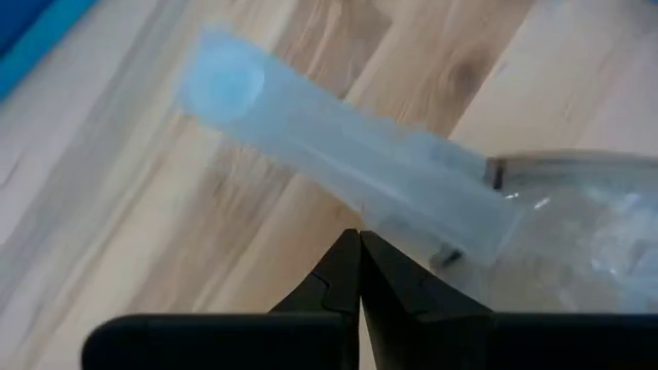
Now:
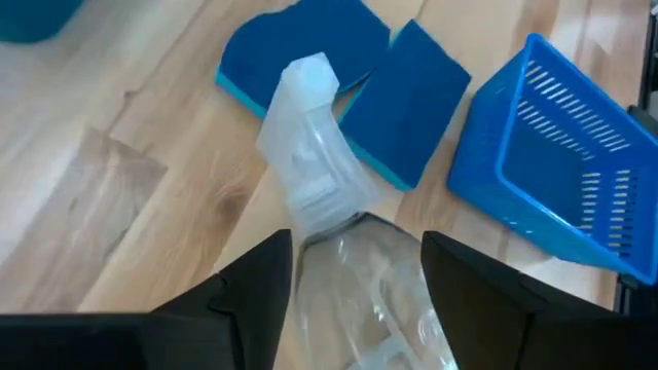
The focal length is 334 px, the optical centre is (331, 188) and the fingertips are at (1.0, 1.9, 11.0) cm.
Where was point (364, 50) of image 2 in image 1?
out of view
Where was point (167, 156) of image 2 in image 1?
[393, 4]
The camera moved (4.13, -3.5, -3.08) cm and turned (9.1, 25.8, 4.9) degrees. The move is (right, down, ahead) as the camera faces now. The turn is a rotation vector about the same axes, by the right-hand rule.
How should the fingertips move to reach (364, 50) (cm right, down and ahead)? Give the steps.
Same point in image 1: out of view, so can't triangulate
Estimated depth ≈ 22.0 cm
Right of the camera = (x − centre x) × depth / focal length = (364 − 331) × 22.0 / 334 = 2.2 cm
Down from the camera = (y − centre y) × depth / focal length = (50 − 188) × 22.0 / 334 = -9.1 cm
Offset = (right, down, depth) − fingertips = (2.2, -9.1, 22.0) − (1.0, 1.9, 11.0) = (1.2, -11.0, 11.0) cm
Between the fingers? no
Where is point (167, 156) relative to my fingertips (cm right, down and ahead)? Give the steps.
Same point in image 1: (393, 4)
Lens distortion: small
Without the rotation = (393, 4) rotated by (-9.1, -25.8, -4.9) degrees = (227, 67)
Disparity in y = 67 − 156 = -89 px
Pixels from centre = 67 − 188 = -121 px
Depth = (focal length × move down − pixels from centre × move ahead) / disparity = (334 × (-3.5) − (-121) × (-3.08)) / (-89) = (-1169 − 372.68) / (-89) = -1541.68 / (-89) = 17.3 cm
Right of the camera = (x − centre x) × depth / focal length = (167 − 331) × 17.3 / 334 = -8.5 cm
Down from the camera = (y − centre y) × depth / focal length = (156 − 188) × 17.3 / 334 = -1.7 cm
Offset = (right, down, depth) − fingertips = (-8.5, -1.7, 17.3) − (1.0, 1.9, 11.0) = (-9.5, -3.6, 6.3) cm
Between the fingers? no
